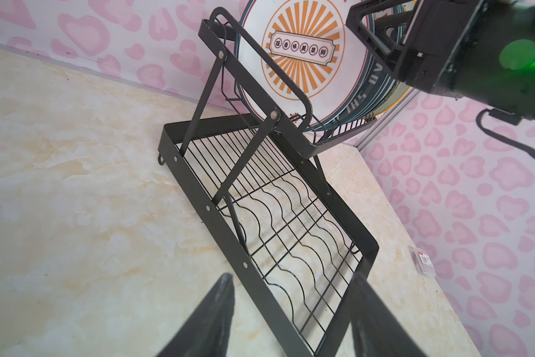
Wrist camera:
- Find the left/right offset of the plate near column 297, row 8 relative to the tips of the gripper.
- right: 1.3 centimetres
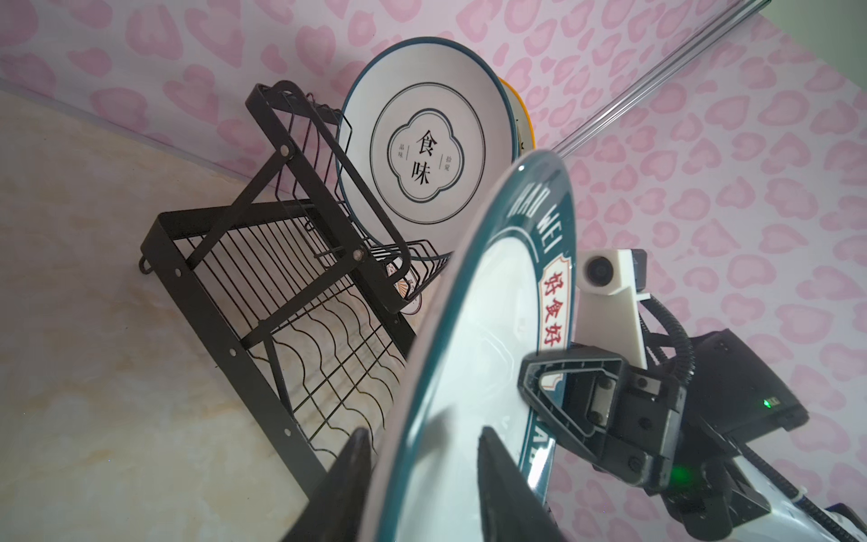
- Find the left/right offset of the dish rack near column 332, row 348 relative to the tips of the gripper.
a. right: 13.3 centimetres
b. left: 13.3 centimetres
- b
